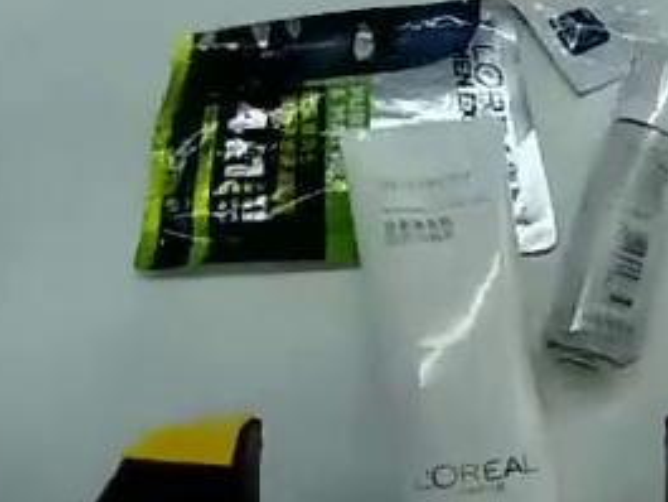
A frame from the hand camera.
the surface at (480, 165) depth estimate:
179mm
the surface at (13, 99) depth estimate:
255mm
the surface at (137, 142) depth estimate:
226mm
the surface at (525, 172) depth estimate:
188mm
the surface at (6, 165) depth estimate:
238mm
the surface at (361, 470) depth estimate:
165mm
